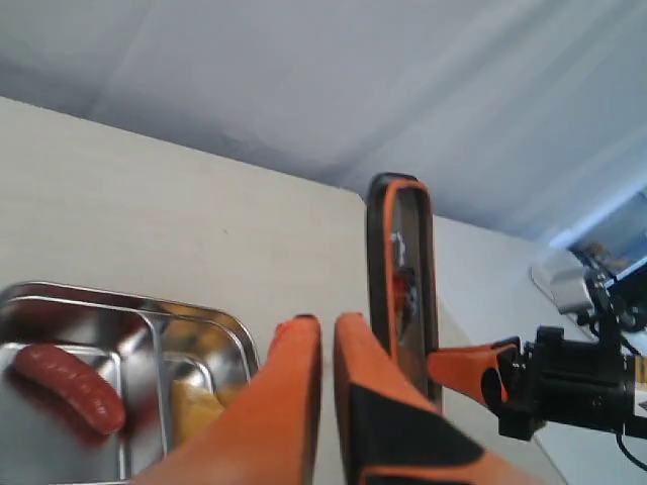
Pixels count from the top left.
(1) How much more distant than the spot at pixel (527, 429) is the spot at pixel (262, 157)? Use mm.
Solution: 604
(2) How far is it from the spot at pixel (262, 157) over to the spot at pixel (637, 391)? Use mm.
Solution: 741
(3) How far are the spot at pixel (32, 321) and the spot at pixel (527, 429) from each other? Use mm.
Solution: 376
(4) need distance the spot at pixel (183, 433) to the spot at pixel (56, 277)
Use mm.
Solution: 190
